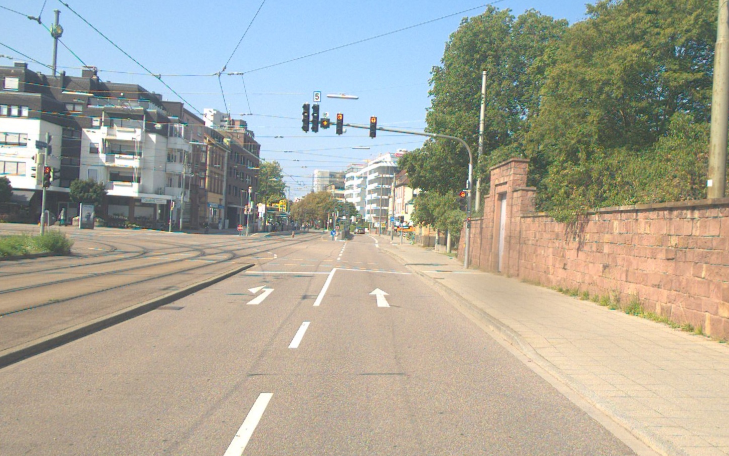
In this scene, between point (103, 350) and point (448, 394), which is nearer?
point (448, 394)

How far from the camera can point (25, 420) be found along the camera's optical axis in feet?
21.5

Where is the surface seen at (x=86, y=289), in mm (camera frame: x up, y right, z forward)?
(-1231, -5857, 17480)

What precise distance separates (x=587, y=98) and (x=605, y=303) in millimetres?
20065

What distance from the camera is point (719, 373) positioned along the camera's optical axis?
8696 mm

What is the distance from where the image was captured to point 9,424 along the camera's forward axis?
6342 mm

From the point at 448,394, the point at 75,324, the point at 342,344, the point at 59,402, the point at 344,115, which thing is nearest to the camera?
the point at 59,402

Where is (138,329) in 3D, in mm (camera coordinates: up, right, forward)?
(-1425, -3316, 12132)

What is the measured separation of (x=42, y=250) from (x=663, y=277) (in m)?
22.1

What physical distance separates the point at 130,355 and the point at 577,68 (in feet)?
90.4

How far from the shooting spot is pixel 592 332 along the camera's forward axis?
11740mm

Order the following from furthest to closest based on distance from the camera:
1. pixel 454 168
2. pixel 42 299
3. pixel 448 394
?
pixel 454 168 → pixel 42 299 → pixel 448 394

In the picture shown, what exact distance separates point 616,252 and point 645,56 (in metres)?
16.2

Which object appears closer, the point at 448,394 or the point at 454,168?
the point at 448,394

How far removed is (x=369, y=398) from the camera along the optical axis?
7498 millimetres

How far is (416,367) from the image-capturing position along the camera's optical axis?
9167 millimetres

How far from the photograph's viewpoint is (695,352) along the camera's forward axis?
10.1m

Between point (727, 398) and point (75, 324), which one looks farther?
point (75, 324)

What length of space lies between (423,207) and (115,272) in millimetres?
50410

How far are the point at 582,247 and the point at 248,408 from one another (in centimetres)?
1332

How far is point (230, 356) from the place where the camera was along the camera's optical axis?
9738mm

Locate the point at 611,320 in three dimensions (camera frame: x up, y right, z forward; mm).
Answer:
(-1476, 4158, 13411)

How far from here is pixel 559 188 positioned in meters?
19.4
